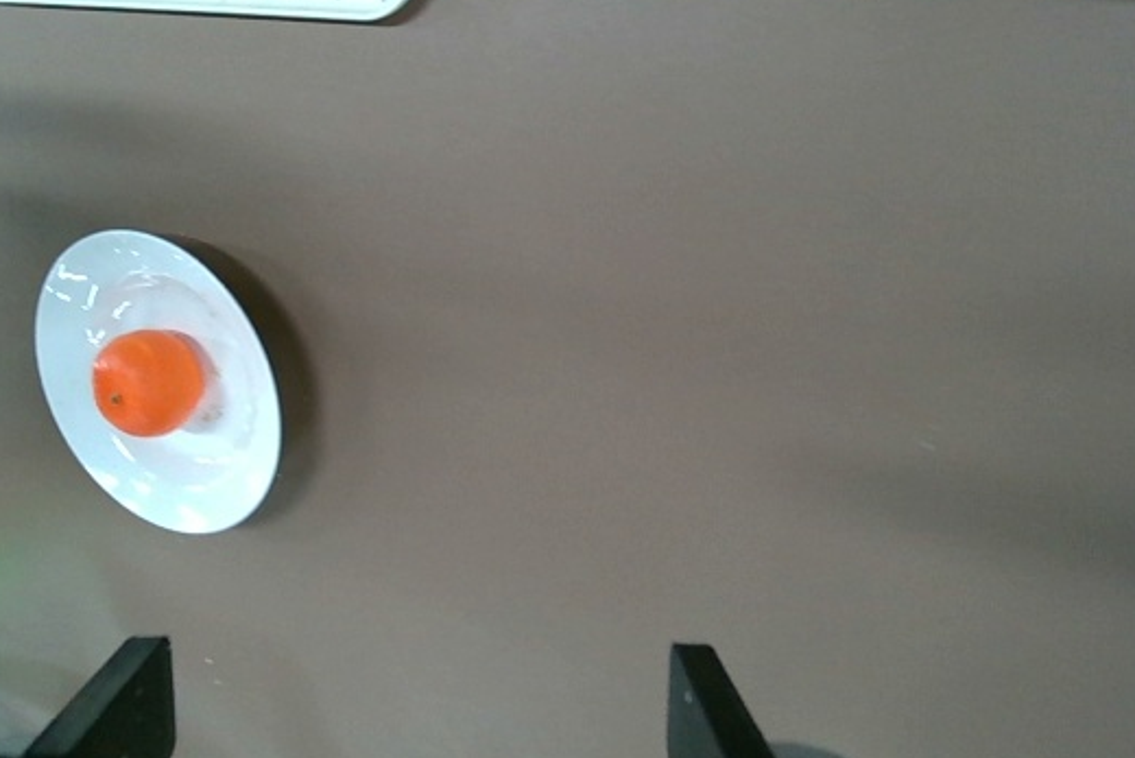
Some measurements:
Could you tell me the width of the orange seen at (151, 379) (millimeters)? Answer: Just about 72mm.
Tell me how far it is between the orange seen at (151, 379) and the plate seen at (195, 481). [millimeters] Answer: Looks like 104mm.
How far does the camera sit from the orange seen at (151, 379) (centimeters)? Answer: Close to 56cm.
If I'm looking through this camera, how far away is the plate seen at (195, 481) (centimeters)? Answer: 63cm, roughly.
